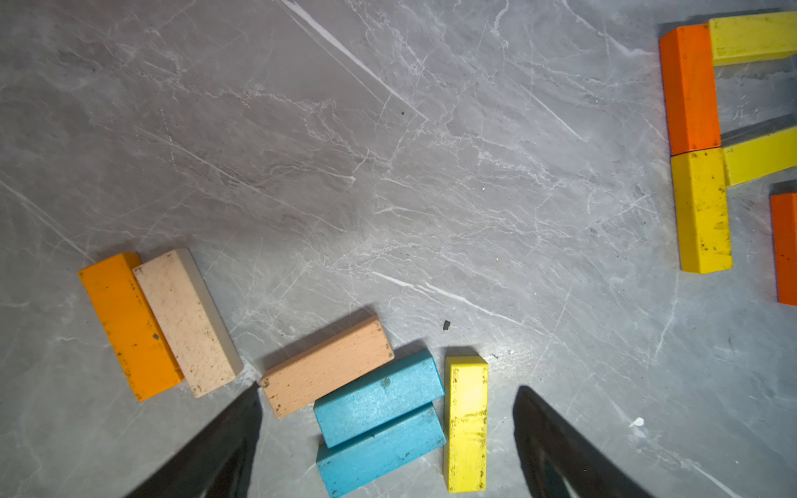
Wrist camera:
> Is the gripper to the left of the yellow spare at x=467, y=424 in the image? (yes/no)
Yes.
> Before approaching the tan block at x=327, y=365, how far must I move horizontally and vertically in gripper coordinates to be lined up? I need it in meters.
Left 0.043 m / down 0.067 m.
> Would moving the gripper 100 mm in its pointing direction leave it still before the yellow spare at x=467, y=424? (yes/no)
No.
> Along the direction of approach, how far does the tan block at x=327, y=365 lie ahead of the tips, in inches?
2.9 in.
